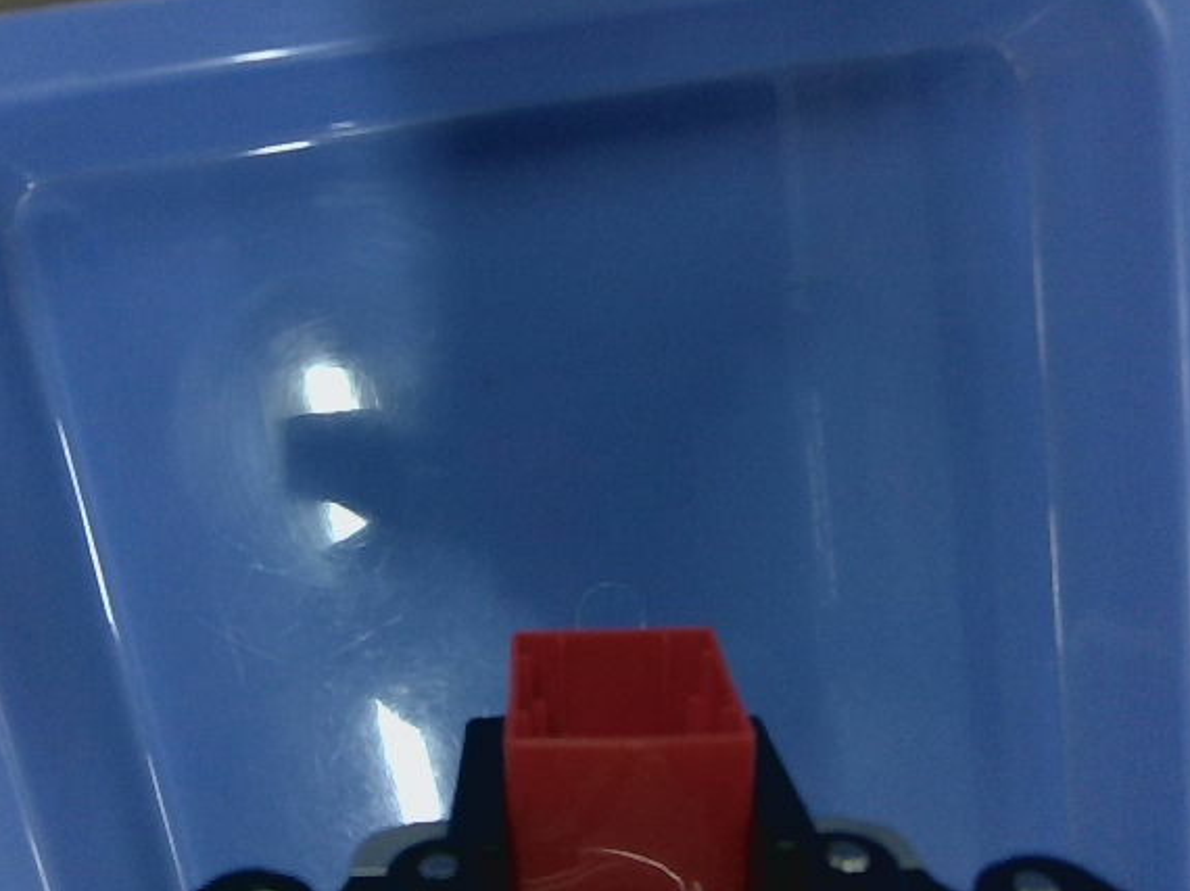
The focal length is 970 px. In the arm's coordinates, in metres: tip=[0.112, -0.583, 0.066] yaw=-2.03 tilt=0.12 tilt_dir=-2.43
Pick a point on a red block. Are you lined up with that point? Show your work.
Red block: pixel (631, 771)
Going straight down, the gripper lands at: (559, 626)
Gap right in the image ≈ -0.003 m
Gap up in the image ≈ 0.018 m (measured in the arm's xy plane; from this camera angle, the point appears below the landing spot)
Image right, in the arm's axes = (cos(yaw), sin(yaw)) = (cos(-2.03), sin(-2.03)) = (-0.443, -0.896)
Image up, in the arm's axes = (-sin(yaw), cos(yaw)) = (0.896, -0.443)
Move = gap right * image right + gap up * image up = -0.003 * (-0.443, -0.896) + 0.018 * (0.896, -0.443) = (0.017, -0.005) m
Goal = tip + move = (0.112, -0.583) + (0.017, -0.005) = (0.129, -0.588) m
Length of the move = sqrt(0.017^2 + (-0.005)^2) = 0.018 m
Lined up (within 0.02 m)? 0.018 < 0.02, so yes
